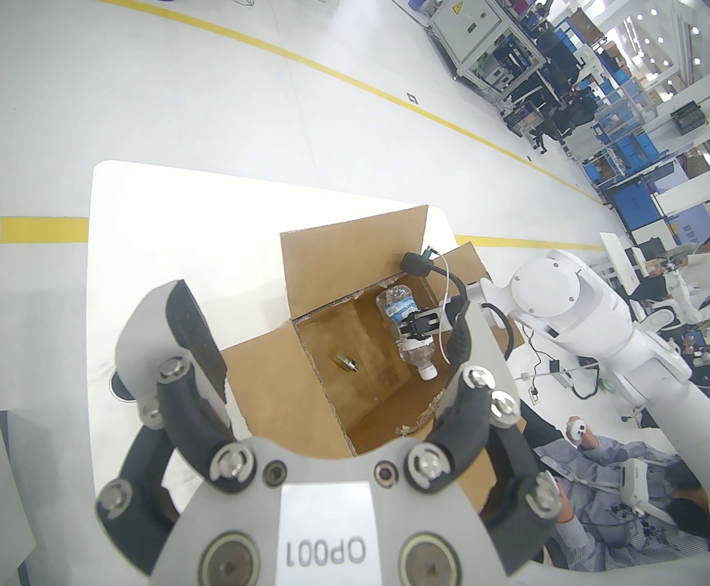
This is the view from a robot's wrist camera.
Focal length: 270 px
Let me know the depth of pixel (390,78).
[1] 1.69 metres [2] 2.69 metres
2
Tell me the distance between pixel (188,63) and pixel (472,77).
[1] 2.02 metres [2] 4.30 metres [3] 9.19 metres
2
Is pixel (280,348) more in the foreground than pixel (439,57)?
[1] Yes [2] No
1
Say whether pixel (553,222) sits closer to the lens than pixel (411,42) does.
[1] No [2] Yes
1
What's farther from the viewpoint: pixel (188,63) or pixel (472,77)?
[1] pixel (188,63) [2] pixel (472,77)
2
